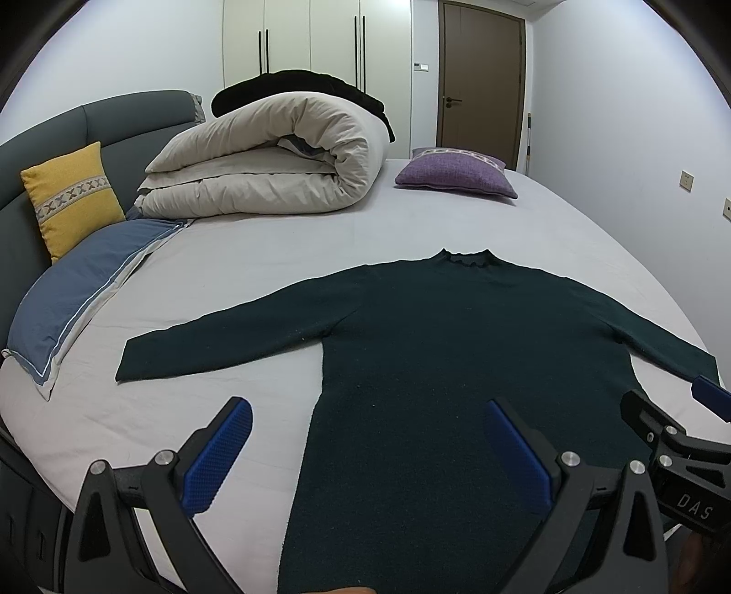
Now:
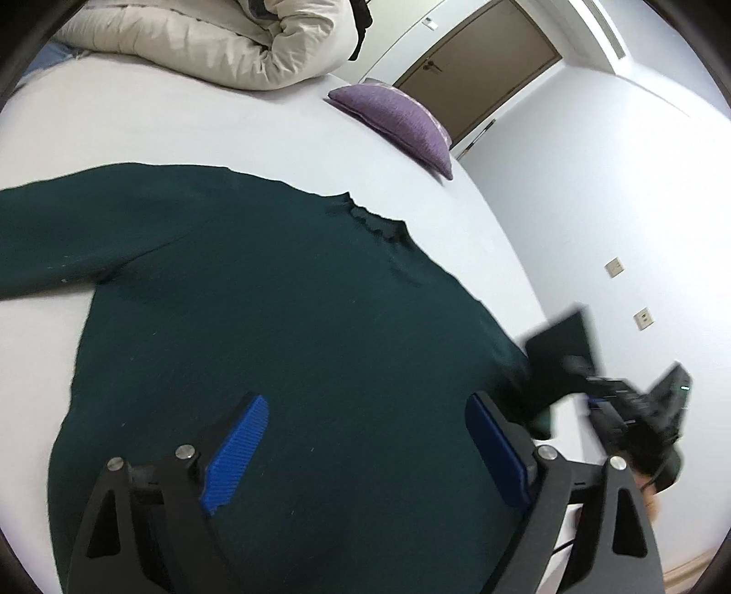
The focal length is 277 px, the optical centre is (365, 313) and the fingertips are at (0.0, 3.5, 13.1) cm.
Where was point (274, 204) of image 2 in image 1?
[402, 275]
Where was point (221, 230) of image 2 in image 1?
[379, 298]
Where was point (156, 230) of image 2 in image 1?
[343, 308]
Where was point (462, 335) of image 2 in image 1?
[553, 304]
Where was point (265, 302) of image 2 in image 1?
[416, 325]
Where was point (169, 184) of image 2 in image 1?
[336, 284]
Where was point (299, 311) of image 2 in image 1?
[436, 324]
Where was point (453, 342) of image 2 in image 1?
[547, 312]
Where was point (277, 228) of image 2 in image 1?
[409, 287]
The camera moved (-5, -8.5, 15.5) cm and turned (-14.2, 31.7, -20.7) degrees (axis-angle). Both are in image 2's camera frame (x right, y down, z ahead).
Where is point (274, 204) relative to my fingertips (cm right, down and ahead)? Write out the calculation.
Match in image 1: (402, 275)
Lens distortion: too large to triangulate
Depth by eye ~ 26.6 cm
Right of the camera ~ -9.6 cm
Down from the camera ~ -11.5 cm
From the fingertips = (right, down, depth) - fingertips = (-9.6, -11.5, 26.6) - (0.0, 3.5, 13.1) = (-9.6, -15.0, 13.5) cm
Between the fingers? no
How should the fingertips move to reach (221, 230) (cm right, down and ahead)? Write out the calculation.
Match in image 1: (379, 298)
Lens distortion: too large to triangulate
Depth by eye ~ 20.9 cm
Right of the camera ~ -12.5 cm
Down from the camera ~ -7.2 cm
From the fingertips = (right, down, depth) - fingertips = (-12.5, -7.2, 20.9) - (0.0, 3.5, 13.1) = (-12.5, -10.7, 7.8) cm
Between the fingers? no
